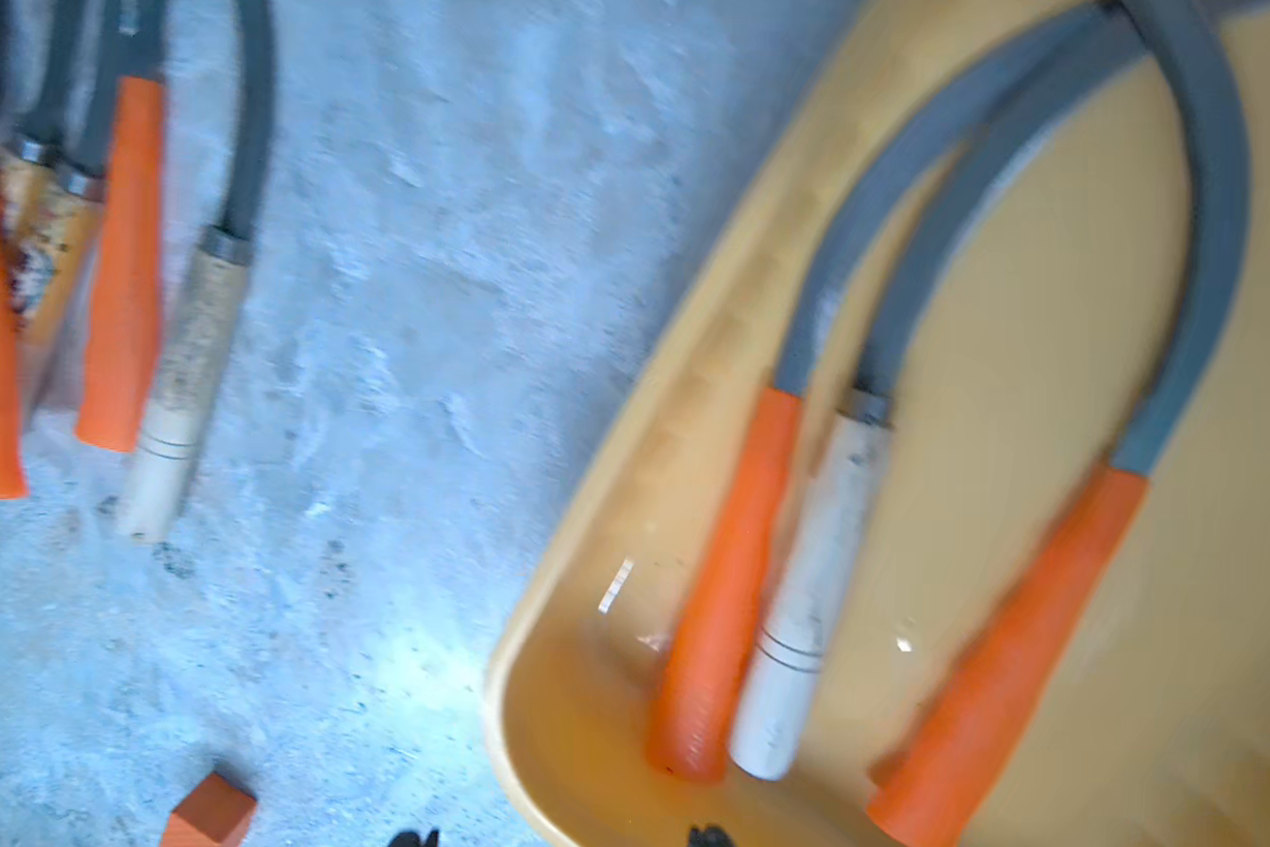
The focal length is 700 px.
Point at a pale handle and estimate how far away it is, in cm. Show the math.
Location: (812, 597)
Opposite edges: (751, 775), (873, 395)
Span in the image = sqrt((873 - 751)^2 + (775 - 395)^2) = 399 px
Actual span: about 13.4 cm
Distance from the camera = focal length * actual span / span in the image = 700 * 13.4 / 399 = 23.5 cm
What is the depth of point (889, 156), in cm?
22.2
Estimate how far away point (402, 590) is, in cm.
30.9
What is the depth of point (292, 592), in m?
0.32
